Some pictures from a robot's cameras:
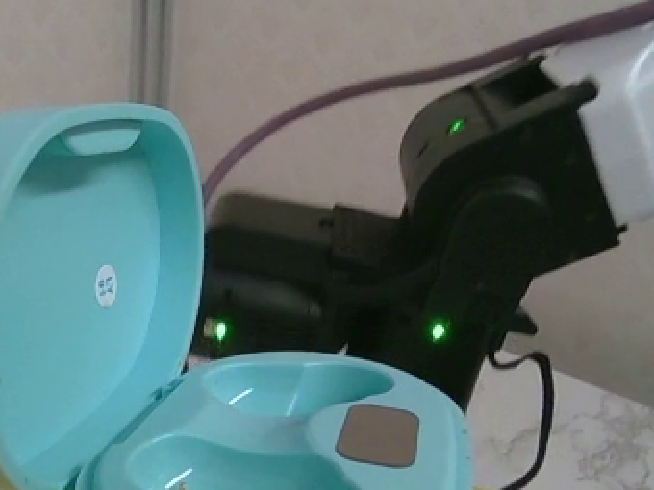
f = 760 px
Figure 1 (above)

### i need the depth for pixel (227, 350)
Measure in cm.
30 cm

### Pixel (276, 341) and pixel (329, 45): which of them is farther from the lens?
Pixel (329, 45)

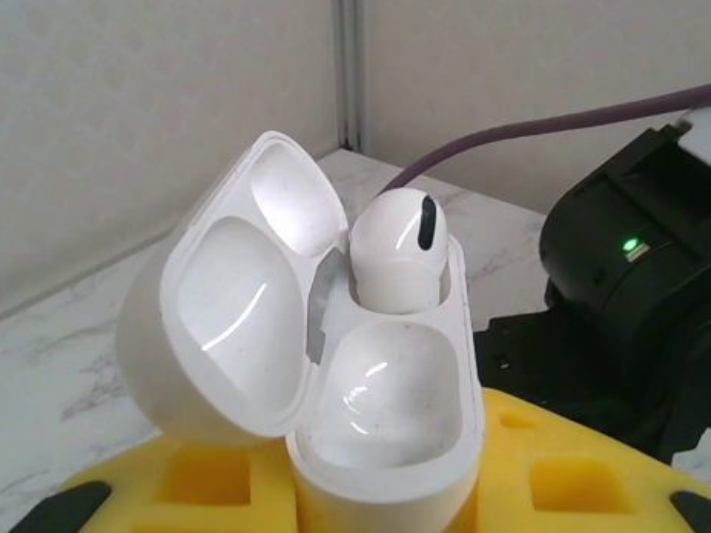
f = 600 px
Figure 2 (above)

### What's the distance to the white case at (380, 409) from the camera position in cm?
7 cm

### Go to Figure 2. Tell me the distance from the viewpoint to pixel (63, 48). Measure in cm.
60 cm

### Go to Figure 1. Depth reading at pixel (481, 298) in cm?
28 cm

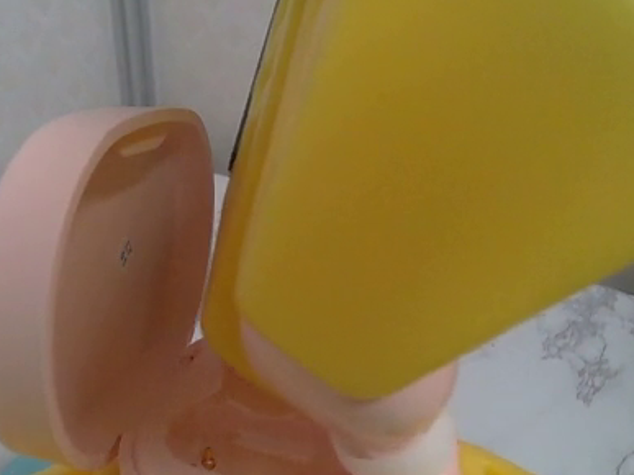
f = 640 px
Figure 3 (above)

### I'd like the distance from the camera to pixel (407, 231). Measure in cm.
4 cm

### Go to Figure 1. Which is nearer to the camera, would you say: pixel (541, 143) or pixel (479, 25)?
Pixel (541, 143)

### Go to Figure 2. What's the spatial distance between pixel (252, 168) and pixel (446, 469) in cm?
5 cm

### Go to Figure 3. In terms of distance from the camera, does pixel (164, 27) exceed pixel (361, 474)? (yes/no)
Yes

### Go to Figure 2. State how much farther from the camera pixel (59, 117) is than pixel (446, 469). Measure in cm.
57 cm

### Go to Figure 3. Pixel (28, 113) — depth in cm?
74 cm

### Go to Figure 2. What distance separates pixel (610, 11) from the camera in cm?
68 cm

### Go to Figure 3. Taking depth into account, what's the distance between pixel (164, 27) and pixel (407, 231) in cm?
87 cm

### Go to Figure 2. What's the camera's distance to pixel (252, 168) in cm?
9 cm

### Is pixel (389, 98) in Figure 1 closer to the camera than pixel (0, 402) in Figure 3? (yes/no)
No

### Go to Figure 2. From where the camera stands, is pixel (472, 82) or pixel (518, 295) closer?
Pixel (518, 295)

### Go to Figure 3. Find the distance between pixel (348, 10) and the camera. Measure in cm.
4 cm

